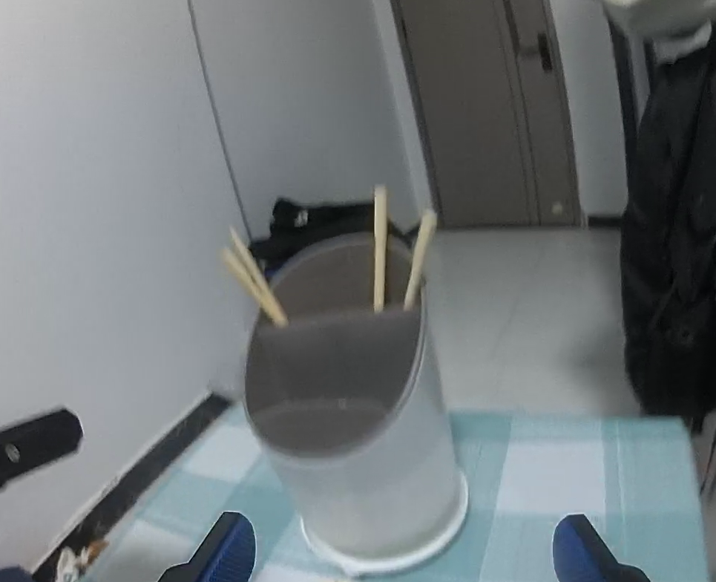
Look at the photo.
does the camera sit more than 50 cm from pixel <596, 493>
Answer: No.
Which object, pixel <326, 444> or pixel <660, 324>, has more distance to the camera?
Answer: Pixel <660, 324> is further away.
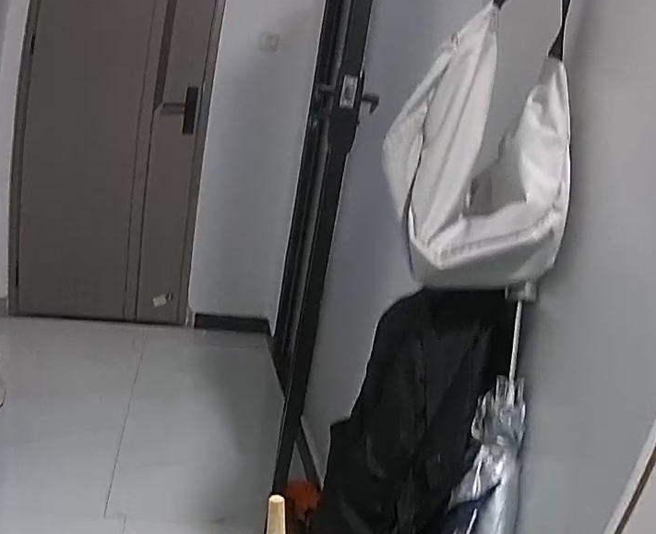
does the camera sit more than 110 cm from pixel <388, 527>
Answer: No.
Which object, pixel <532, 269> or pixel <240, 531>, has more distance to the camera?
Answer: Pixel <240, 531> is further away.
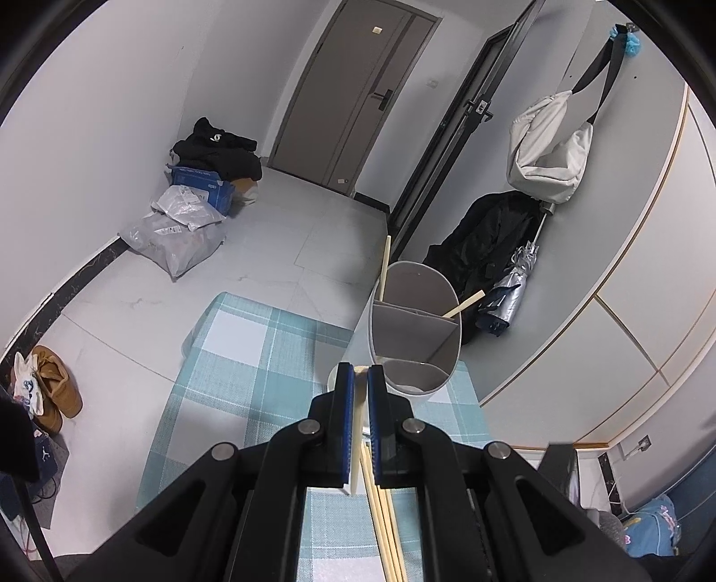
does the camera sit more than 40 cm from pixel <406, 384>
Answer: No.
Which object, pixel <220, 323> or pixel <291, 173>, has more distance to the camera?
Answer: Pixel <291, 173> is further away.
